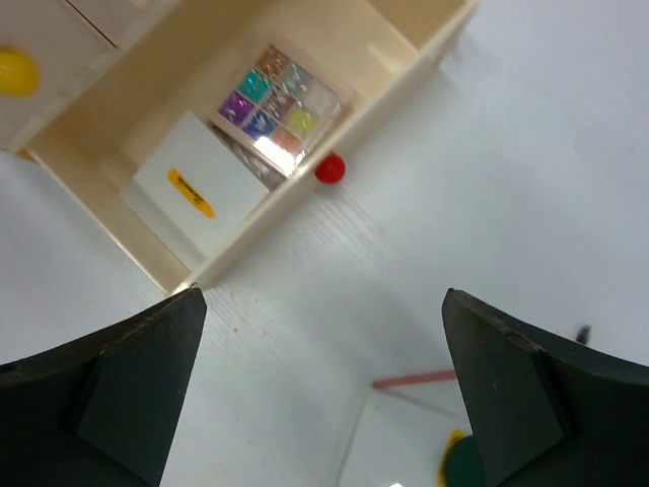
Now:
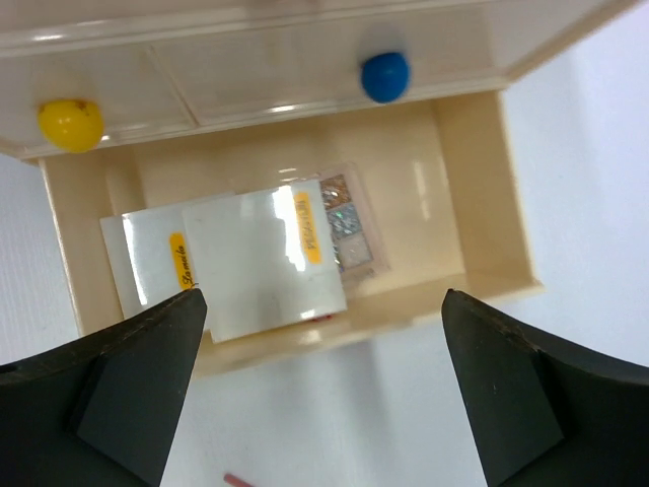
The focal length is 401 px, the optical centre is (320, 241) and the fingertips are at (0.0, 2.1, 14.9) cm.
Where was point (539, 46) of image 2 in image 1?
out of view
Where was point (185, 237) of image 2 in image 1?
[178, 170]
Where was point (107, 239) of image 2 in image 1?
[132, 205]
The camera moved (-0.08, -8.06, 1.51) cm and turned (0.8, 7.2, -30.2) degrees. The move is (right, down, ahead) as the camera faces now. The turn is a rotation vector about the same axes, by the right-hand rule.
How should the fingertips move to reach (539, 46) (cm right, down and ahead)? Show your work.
Same point in image 1: out of view, so can't triangulate
Depth ~ 15.2 cm
Right of the camera = (x - centre x) * depth / focal length = (539 - 320) * 15.2 / 401 = 8.3 cm
Down from the camera = (y - centre y) * depth / focal length = (46 - 241) * 15.2 / 401 = -7.4 cm
From the fingertips = (right, down, depth) - fingertips = (8.3, -7.4, 15.2) - (0.0, 2.1, 14.9) = (8.3, -9.5, 0.3) cm
Is that point where the fingertips would close? no
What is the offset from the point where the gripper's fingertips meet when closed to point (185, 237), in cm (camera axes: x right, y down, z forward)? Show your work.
Same point in image 1: (178, 170)
Lens distortion: small
Corrected for the turn = (178, 170) rotated by (-0.8, -7.2, 30.2) degrees = (179, 95)
Parallax in y = 95 - 237 = -142 px
Pixels from centre = 95 - 241 = -146 px
Depth = (focal length * move down - pixels from centre * move ahead) / parallax = (401 * (-8.06) - (-146) * 1.51) / (-142) = (-3232.06 - (-220.46)) / (-142) = -3011.6 / (-142) = 21.2 cm
Right of the camera = (x - centre x) * depth / focal length = (185 - 320) * 21.2 / 401 = -7.1 cm
Down from the camera = (y - centre y) * depth / focal length = (237 - 241) * 21.2 / 401 = -0.2 cm
From the fingertips = (right, down, depth) - fingertips = (-7.1, -0.2, 21.2) - (0.0, 2.1, 14.9) = (-7.1, -2.3, 6.3) cm
Is that point where the fingertips would close? no
